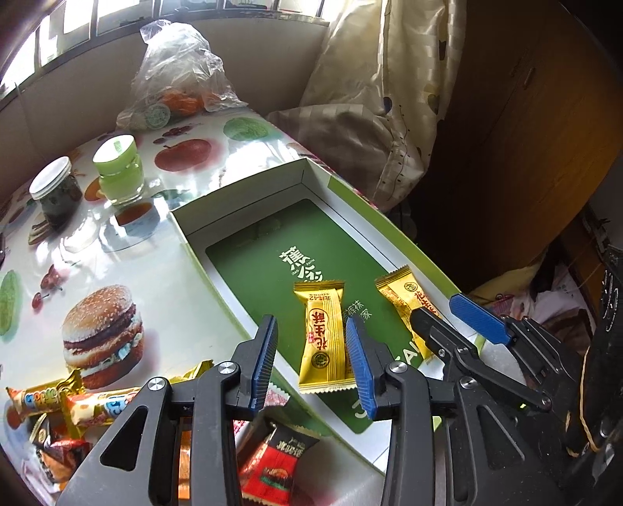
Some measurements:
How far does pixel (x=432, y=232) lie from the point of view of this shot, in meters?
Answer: The camera is separated from pixel (x=432, y=232) by 0.853 meters.
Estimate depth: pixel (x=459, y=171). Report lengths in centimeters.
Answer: The distance between the lens and pixel (x=459, y=171) is 66.7 centimeters.
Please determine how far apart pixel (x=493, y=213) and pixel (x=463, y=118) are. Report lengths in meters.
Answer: Taking depth into account, pixel (x=493, y=213) and pixel (x=463, y=118) are 0.331 meters apart.
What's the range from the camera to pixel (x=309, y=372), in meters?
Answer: The distance from the camera to pixel (x=309, y=372) is 0.140 meters.
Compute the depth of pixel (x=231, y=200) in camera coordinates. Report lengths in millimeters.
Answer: Pixel (x=231, y=200) sits 201 millimeters from the camera.
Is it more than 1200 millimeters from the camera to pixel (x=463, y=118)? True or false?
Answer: false
